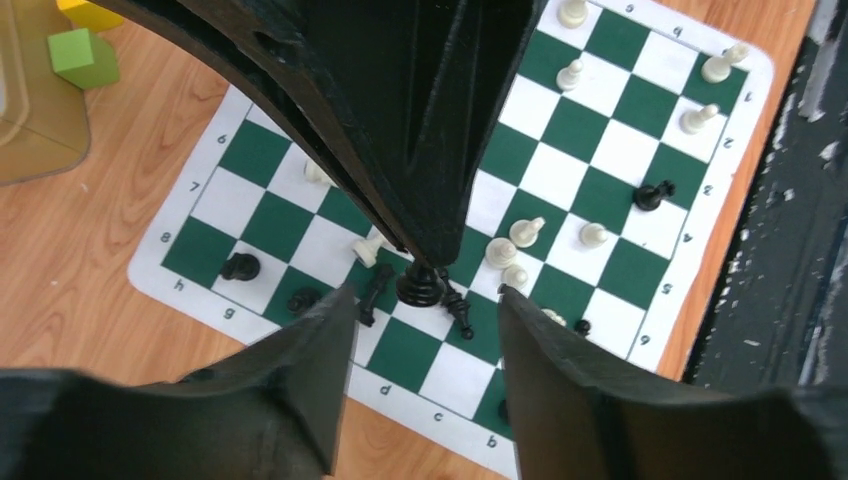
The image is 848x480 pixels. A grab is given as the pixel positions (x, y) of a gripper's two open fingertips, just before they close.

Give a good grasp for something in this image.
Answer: [[580, 208], [601, 263]]

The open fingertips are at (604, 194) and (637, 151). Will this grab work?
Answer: No

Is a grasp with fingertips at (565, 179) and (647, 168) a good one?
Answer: No

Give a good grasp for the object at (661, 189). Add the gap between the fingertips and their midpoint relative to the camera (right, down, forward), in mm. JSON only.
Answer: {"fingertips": [[626, 177], [674, 214]], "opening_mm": 39, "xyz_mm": [143, -32, 282]}

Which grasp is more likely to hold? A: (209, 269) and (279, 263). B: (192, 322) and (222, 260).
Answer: A

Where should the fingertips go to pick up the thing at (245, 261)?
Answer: [[218, 265], [272, 268]]

